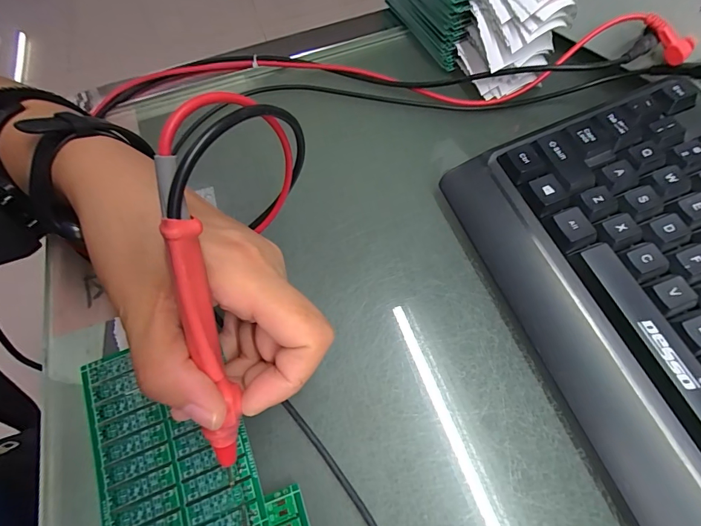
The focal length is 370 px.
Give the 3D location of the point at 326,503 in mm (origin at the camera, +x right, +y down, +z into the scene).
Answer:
(-12, 113, 174)

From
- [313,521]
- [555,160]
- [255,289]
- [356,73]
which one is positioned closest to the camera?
[255,289]

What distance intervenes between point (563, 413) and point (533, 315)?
0.05m

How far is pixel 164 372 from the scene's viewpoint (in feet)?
0.43

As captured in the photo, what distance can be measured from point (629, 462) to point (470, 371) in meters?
0.07

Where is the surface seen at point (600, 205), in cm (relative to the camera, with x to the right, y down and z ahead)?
(13.4, -3.1, 19.7)

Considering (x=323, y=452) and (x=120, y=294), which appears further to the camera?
(x=323, y=452)

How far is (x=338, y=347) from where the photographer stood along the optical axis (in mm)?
205

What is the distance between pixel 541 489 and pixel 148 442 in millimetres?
186

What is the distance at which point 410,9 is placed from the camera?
0.30 meters

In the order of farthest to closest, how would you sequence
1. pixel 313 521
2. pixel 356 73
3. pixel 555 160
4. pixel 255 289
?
pixel 356 73 → pixel 555 160 → pixel 313 521 → pixel 255 289

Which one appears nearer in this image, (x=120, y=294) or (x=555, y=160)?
(x=120, y=294)

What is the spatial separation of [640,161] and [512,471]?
0.585 ft

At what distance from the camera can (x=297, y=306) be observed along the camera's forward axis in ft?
0.46

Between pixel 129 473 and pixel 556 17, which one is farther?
pixel 556 17

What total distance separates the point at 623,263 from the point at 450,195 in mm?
98

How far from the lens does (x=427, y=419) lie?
7.26 inches

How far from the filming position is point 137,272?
139 millimetres

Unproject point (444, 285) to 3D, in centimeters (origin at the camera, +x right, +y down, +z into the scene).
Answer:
(5.5, 1.3, 21.7)

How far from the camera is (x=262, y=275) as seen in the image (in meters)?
0.14

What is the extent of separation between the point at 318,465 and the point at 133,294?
0.12 metres

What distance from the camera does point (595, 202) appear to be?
198 mm

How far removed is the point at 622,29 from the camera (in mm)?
263
